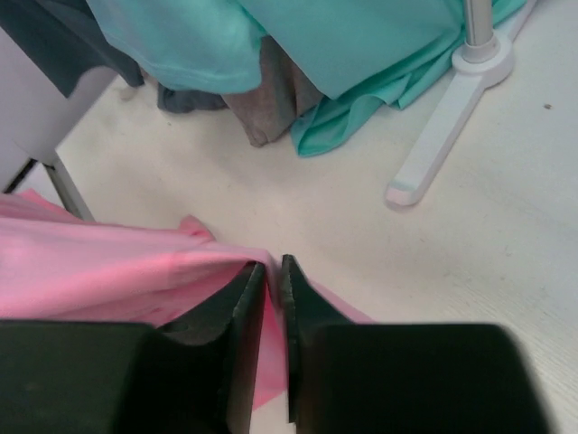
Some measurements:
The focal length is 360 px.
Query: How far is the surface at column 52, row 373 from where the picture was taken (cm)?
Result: 3.0
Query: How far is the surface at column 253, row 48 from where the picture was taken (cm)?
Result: 28.4
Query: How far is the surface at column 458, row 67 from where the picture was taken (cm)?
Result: 37.3
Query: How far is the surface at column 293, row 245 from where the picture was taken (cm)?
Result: 41.9
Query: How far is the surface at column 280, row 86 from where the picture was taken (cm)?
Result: 40.2
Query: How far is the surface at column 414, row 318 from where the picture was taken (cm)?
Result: 33.5
